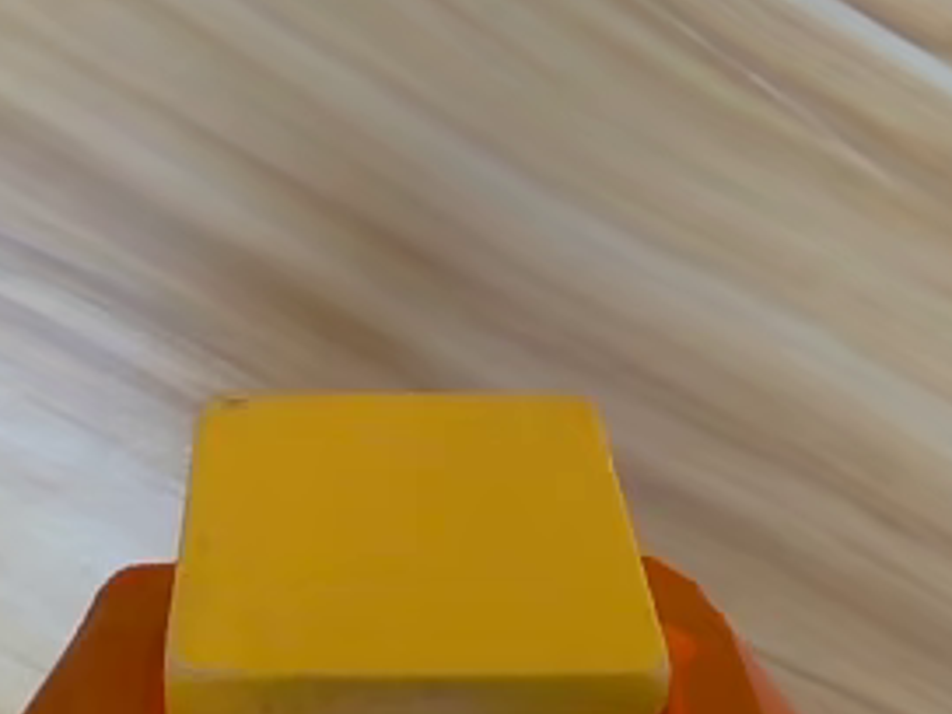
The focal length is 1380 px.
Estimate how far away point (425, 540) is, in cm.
12.6
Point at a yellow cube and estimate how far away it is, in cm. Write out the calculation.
Pixel: (414, 631)
Edges: (169, 668), (666, 668)
Apparent span = 666 − 169 = 497 px
Physical span ≈ 4.1 cm
Distance from the camera = focal length × physical span ÷ apparent span = 1380 × 4.1 ÷ 497 = 11.4 cm
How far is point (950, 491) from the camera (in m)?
0.285
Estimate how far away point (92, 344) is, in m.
0.265
